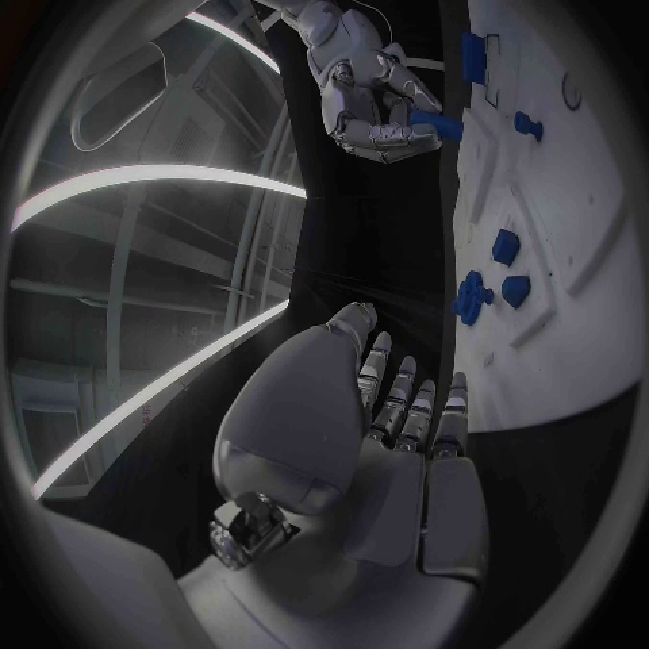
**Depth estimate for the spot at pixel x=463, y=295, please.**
Estimated at 20.1 cm.

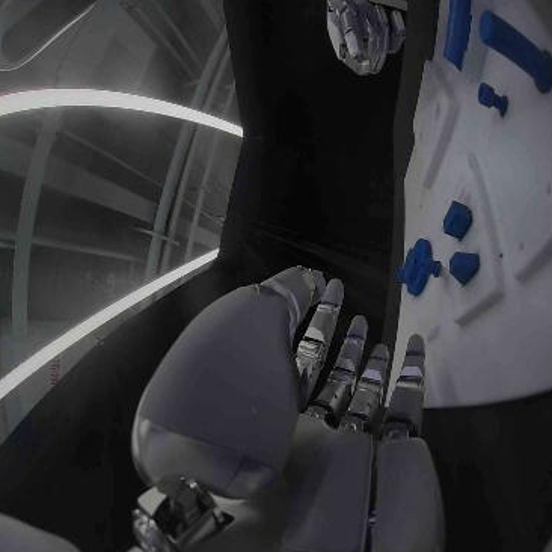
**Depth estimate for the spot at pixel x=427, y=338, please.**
Estimated at 17.5 cm.

